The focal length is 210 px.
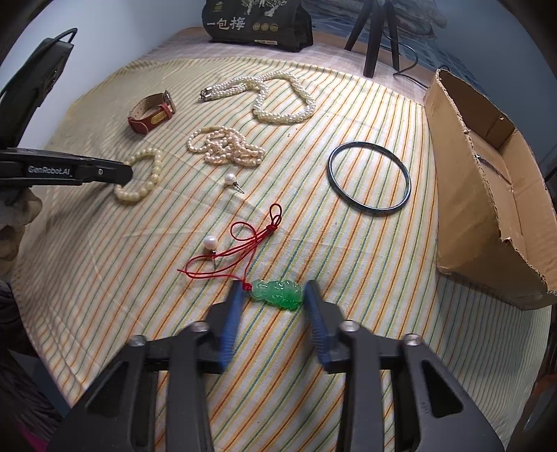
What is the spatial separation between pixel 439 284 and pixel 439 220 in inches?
1.91

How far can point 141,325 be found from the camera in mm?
111

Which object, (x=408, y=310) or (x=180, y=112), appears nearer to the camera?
(x=408, y=310)

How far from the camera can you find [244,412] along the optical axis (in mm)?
90

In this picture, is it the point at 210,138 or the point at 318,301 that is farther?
the point at 210,138

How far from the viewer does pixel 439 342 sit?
0.318ft

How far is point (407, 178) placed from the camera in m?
0.144

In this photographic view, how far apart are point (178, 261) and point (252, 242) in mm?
50

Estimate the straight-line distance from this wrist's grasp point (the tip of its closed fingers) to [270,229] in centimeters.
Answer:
3.8

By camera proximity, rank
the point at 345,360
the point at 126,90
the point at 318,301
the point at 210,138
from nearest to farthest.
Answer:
the point at 345,360, the point at 318,301, the point at 210,138, the point at 126,90

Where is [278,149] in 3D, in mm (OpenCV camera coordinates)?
(3, -64, 160)

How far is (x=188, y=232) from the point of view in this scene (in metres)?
0.135

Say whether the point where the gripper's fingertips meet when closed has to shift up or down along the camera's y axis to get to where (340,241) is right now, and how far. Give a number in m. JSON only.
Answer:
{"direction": "up", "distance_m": 0.030}

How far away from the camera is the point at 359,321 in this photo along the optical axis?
10.9 cm

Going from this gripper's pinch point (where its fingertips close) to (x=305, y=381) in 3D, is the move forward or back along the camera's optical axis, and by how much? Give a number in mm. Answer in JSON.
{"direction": "back", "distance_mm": 32}

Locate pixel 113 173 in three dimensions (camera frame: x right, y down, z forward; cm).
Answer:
(-13.9, -5.0, 14.2)

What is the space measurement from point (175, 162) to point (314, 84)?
0.177 meters

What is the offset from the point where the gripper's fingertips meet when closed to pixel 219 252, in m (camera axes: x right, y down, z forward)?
(-0.035, -0.023, 0.000)

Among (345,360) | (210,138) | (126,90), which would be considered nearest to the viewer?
(345,360)

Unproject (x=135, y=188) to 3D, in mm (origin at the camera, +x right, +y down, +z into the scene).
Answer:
(-119, -37, 154)

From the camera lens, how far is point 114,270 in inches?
4.96

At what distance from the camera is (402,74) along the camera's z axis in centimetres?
24.1

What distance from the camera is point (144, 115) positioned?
0.199m

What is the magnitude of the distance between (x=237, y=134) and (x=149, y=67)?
1.090 feet

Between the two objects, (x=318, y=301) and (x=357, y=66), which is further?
(x=357, y=66)

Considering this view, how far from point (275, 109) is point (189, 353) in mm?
206

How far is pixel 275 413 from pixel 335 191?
0.148 metres
